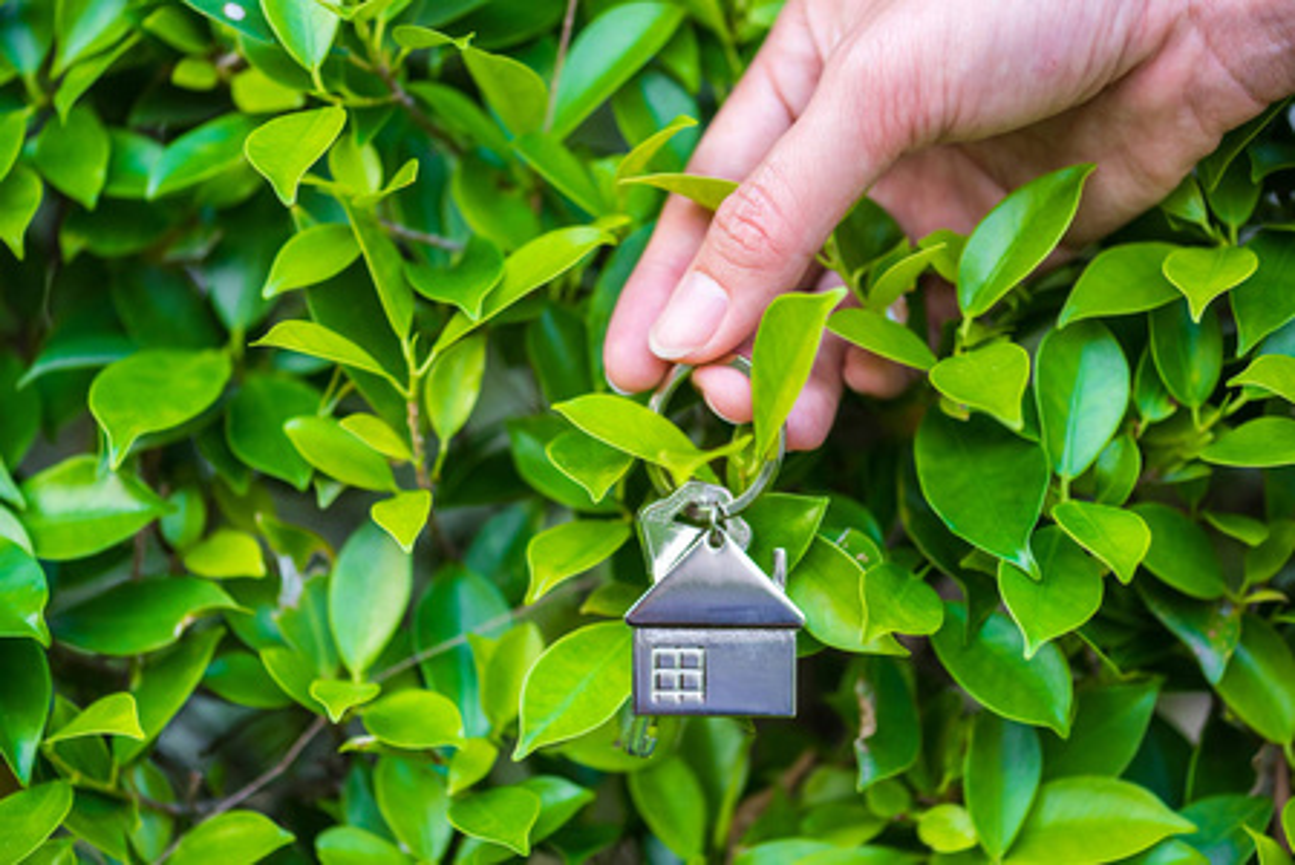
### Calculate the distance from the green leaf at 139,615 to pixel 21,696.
The distance is about 1.1 inches.

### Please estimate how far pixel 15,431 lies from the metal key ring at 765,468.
The distance is about 5.7 inches.

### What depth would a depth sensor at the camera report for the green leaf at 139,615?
The depth is 13.0 inches.

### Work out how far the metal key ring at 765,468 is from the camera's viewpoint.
Roughly 11.8 inches.

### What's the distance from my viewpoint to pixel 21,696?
Roughly 12.2 inches.

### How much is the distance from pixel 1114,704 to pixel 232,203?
Looks like 7.3 inches.

